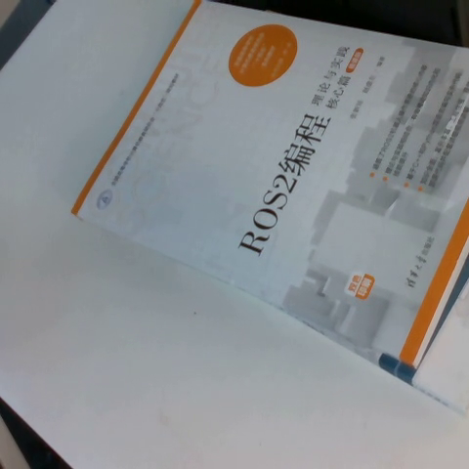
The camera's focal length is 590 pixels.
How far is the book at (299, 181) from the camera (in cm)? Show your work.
Real size ~ 18.5 cm
Edge pixels: (245, 290), (374, 32)
Size in the image = sqrt((374 - 245)**2 + (290 - 32)**2) = 288 px
Distance from the camera = focal length * real size / size in the image = 590 * 18.5 / 288 = 37.9 cm
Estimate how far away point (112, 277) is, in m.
0.435
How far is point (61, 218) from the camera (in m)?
0.472
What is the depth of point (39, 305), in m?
0.448
